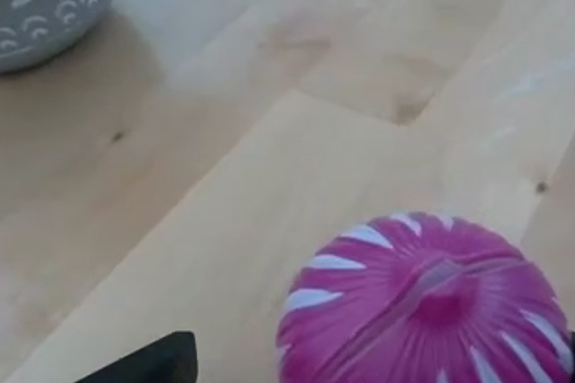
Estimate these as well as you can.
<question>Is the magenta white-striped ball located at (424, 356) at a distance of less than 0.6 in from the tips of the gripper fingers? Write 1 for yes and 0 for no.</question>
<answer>0</answer>
